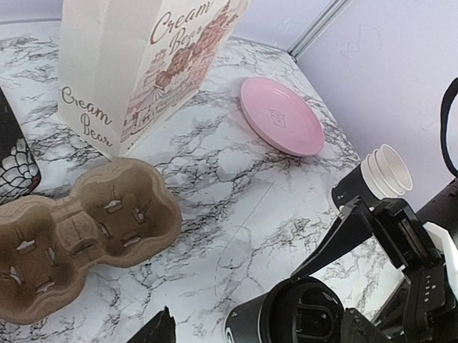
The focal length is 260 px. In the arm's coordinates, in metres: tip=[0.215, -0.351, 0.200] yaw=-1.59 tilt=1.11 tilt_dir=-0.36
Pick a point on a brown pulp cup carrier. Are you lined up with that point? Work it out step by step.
Brown pulp cup carrier: pixel (119, 217)
Going straight down, the gripper lands at: (154, 328)
Gap right in the picture ≈ -0.055 m
Gap up in the picture ≈ 0.112 m
Picture right, in the arm's axes = (cos(yaw), sin(yaw)) = (cos(-1.59), sin(-1.59)) = (-0.019, -1.000)
Picture up, in the arm's axes = (-sin(yaw), cos(yaw)) = (1.000, -0.019)
Move = gap right * picture right + gap up * picture up = -0.055 * (-0.019, -1.000) + 0.112 * (1.000, -0.019) = (0.113, 0.053) m
Target = tip + move = (0.215, -0.351) + (0.113, 0.053) = (0.328, -0.298) m
Distance to move = sqrt(0.113^2 + 0.053^2) = 0.125 m
Lined up (within 0.02 m)? 0.125 >= 0.02, so no
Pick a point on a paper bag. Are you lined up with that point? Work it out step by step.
Paper bag: pixel (138, 54)
Going straight down, the gripper lands at: (154, 328)
Gap right in the picture ≈ -0.085 m
Gap up in the picture ≈ 0.177 m
Picture right, in the arm's axes = (cos(yaw), sin(yaw)) = (cos(-1.59), sin(-1.59)) = (-0.019, -1.000)
Picture up, in the arm's axes = (-sin(yaw), cos(yaw)) = (1.000, -0.019)
Move = gap right * picture right + gap up * picture up = -0.085 * (-0.019, -1.000) + 0.177 * (1.000, -0.019) = (0.179, 0.082) m
Target = tip + move = (0.215, -0.351) + (0.179, 0.082) = (0.394, -0.269) m
Distance to move = sqrt(0.179^2 + 0.082^2) = 0.197 m
Lined up (within 0.02 m)? 0.197 >= 0.02, so no
